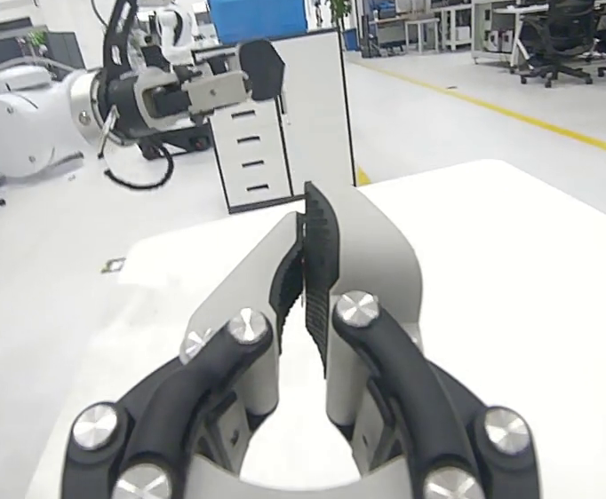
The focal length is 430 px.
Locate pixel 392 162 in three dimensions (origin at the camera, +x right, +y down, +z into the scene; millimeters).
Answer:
(627, -594, 2891)

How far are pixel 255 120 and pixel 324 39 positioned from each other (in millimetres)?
524

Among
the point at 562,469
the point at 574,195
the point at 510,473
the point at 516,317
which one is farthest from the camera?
the point at 574,195

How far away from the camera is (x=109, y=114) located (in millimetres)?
353

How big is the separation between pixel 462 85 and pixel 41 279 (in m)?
4.315

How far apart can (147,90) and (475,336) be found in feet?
1.129

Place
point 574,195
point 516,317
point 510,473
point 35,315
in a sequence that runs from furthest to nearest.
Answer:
point 574,195 > point 35,315 > point 516,317 > point 510,473

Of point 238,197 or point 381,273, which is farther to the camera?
point 238,197

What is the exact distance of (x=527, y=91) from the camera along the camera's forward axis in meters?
3.806

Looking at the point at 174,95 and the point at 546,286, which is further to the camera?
the point at 546,286

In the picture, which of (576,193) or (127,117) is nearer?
(127,117)

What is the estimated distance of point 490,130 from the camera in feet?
10.074

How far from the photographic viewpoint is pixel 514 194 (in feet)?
1.833

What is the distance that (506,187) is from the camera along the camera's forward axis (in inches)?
22.80

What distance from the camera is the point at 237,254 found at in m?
0.575

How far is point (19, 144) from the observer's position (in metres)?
0.372

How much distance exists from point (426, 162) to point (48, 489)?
108.69 inches

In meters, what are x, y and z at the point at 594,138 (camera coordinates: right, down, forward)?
(1.805, -0.685, 2.577)

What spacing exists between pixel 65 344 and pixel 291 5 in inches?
68.87

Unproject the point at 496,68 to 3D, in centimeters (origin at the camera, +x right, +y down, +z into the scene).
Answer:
(233.0, -215.1, 492.0)

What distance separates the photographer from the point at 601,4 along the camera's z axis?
3.723 meters

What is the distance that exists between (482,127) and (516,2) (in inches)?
86.74

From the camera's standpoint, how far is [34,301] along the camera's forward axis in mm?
1955
